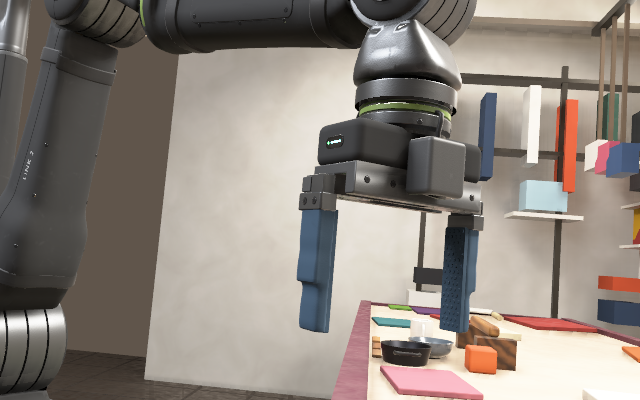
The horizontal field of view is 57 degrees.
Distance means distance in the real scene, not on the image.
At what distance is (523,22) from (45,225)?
4272 millimetres

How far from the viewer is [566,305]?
4.775 metres

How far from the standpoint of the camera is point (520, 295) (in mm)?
4814

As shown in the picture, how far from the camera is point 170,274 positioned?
5.086 m

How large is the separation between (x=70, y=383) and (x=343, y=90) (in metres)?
3.247

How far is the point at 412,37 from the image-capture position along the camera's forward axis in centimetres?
38.0

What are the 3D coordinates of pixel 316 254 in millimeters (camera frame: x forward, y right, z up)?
(356, -2, -33)

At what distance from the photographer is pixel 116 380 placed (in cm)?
489.5

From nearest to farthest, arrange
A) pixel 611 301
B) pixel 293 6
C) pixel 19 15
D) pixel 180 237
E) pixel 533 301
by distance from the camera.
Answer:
pixel 293 6, pixel 19 15, pixel 611 301, pixel 533 301, pixel 180 237

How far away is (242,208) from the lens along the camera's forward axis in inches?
200.34

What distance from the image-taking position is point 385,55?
388 mm

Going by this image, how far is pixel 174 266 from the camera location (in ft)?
16.698

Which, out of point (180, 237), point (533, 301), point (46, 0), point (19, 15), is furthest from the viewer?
point (180, 237)

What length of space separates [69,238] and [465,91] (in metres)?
4.709

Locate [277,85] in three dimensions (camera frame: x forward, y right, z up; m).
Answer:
(5.172, -0.370, 0.996)

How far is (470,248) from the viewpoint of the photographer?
42.7 cm

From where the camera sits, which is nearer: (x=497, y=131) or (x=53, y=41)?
(x=53, y=41)

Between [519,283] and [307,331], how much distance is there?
1.774 m

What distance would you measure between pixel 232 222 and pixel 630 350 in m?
3.362

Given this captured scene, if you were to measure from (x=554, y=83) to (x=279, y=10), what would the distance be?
4.579m

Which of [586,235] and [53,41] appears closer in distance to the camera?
[53,41]

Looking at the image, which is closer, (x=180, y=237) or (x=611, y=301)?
(x=611, y=301)

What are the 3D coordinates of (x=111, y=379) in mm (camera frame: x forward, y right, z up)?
(4915, -1723, -1483)
